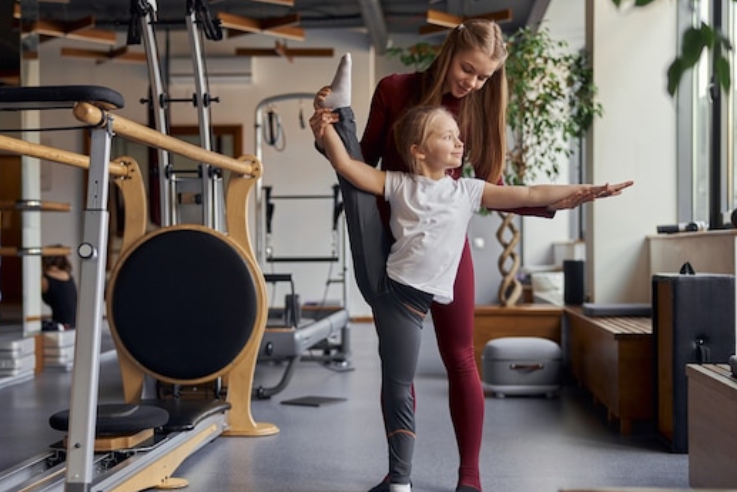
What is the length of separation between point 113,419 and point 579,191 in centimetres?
139

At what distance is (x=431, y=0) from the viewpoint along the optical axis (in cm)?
810

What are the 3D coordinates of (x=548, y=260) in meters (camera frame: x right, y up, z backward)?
(1.94, -0.15, -10.44)

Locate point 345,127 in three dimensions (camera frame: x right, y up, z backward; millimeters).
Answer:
(-58, 299, -2451)

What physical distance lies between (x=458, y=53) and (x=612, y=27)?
9.27 feet

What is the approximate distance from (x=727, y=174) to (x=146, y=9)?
2.65 meters

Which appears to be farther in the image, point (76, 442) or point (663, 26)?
point (663, 26)

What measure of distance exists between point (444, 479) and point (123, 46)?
8.17 metres

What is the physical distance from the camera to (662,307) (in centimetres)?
342

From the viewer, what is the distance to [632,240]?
16.6ft

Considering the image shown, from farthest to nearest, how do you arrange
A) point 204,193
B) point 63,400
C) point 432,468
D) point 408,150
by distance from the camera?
point 63,400, point 204,193, point 432,468, point 408,150

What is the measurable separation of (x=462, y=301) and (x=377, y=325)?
0.24 m

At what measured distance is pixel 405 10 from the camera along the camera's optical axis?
10.3 meters

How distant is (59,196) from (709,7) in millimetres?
8000

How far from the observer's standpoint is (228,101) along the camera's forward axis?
1086cm

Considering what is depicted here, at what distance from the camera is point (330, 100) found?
7.87 ft

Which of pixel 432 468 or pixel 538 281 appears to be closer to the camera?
pixel 432 468

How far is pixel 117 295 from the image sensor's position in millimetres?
3346

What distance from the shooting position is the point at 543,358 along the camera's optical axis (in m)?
4.65

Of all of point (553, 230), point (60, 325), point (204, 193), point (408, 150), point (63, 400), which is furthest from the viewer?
point (553, 230)

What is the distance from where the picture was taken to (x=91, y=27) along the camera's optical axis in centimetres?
909

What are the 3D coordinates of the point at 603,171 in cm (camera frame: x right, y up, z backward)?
(121, 38, -499)

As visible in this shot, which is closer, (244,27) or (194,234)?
(194,234)
